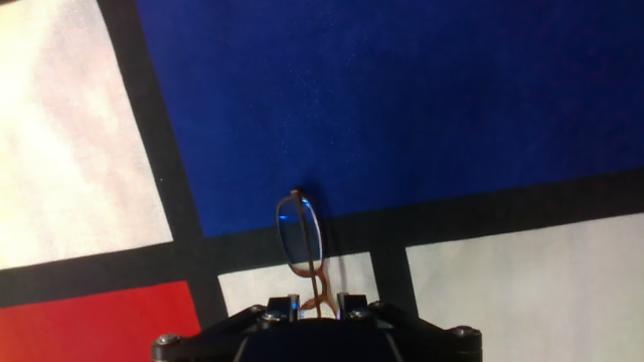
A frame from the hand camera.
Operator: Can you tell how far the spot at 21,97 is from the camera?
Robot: Its depth is about 0.272 m.
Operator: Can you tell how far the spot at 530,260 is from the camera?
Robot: Its depth is about 0.259 m.
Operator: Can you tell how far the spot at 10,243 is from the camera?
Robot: Its depth is about 0.298 m.
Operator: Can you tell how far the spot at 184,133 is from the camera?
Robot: Its depth is about 0.266 m.
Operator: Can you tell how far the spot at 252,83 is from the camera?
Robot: Its depth is about 0.255 m.
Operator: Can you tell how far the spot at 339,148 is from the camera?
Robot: Its depth is about 0.258 m.
